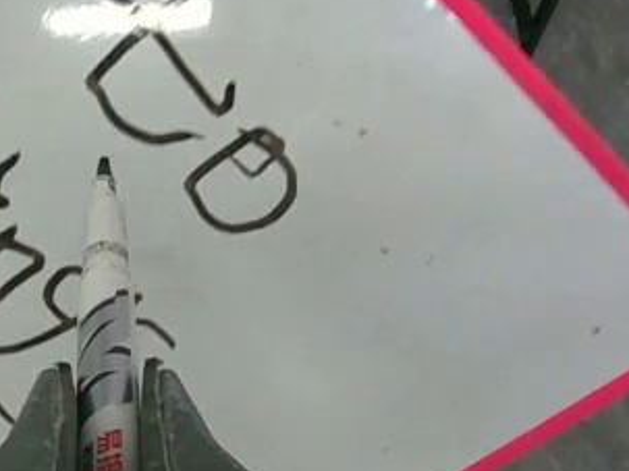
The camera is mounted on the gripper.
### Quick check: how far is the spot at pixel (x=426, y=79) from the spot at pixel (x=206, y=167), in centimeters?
~5.9 cm

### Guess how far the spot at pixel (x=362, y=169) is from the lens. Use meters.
The camera is 0.240 m from the spot at pixel (x=362, y=169).

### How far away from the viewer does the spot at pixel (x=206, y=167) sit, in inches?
9.4 in, roughly.

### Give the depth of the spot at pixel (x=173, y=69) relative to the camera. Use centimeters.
Estimated at 22.8 cm.

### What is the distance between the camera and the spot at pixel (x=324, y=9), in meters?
It's 0.223 m away.

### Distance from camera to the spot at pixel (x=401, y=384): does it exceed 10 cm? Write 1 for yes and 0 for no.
1

